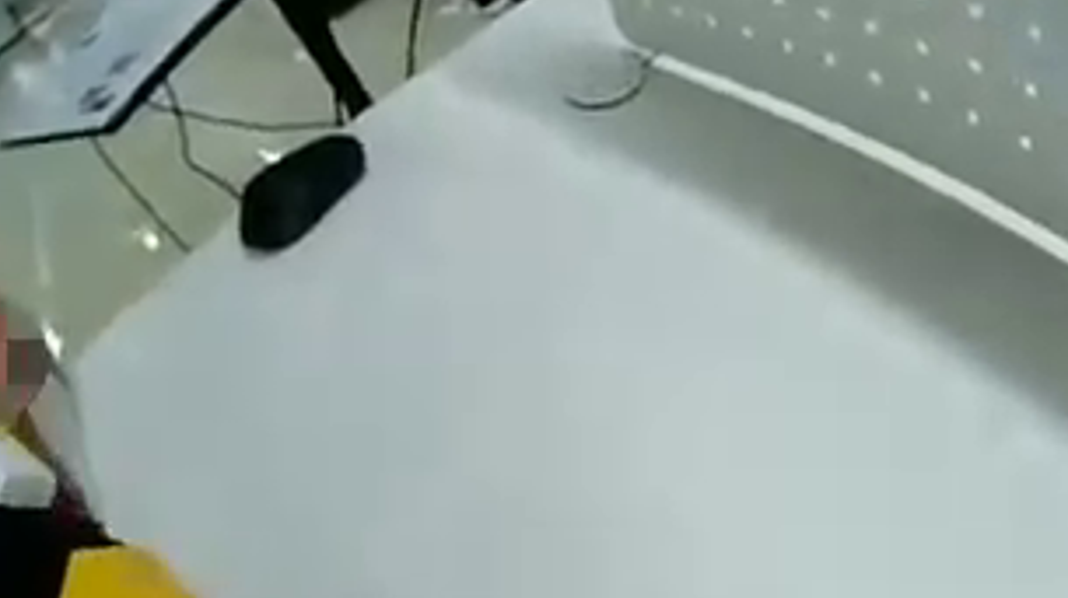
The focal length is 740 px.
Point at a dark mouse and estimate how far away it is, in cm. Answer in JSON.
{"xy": [313, 176], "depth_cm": 46.6}
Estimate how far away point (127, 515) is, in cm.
37.6
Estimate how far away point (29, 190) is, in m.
3.476
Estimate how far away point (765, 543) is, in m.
0.235
